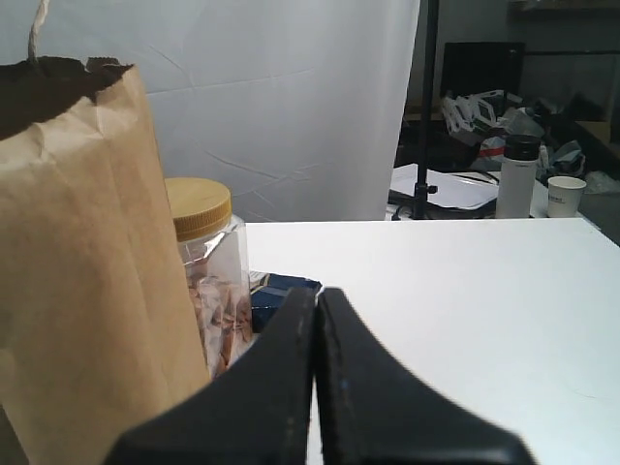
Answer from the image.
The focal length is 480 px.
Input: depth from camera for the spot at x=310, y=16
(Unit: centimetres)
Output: 71.9
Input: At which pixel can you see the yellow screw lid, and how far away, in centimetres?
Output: x=200, y=207, 34.9 cm
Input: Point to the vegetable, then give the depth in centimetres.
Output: Can't see any vegetable
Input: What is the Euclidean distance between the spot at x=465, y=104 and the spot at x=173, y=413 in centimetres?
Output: 211.3
